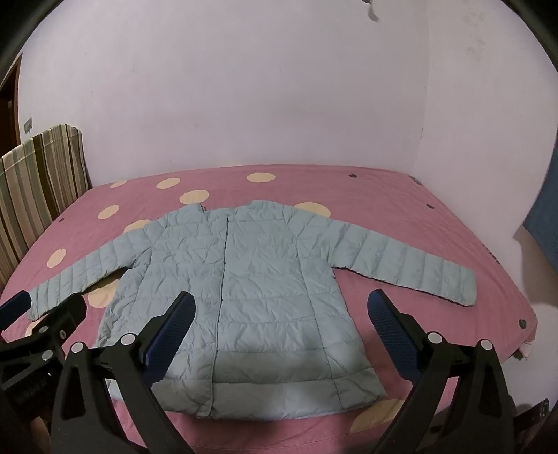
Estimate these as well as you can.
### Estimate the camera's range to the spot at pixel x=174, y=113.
78.2 centimetres

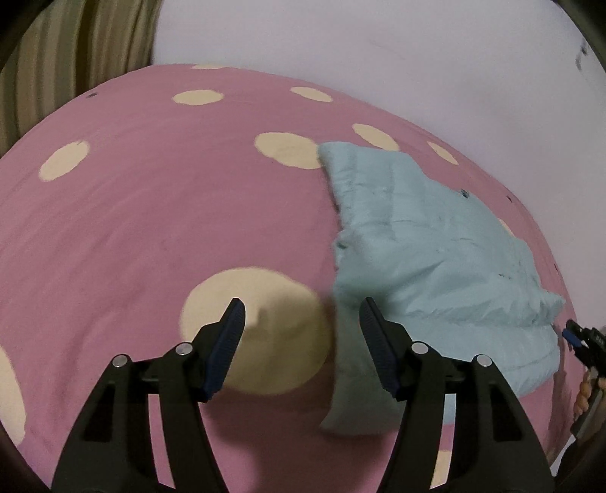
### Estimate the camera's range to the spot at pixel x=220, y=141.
30.7 centimetres

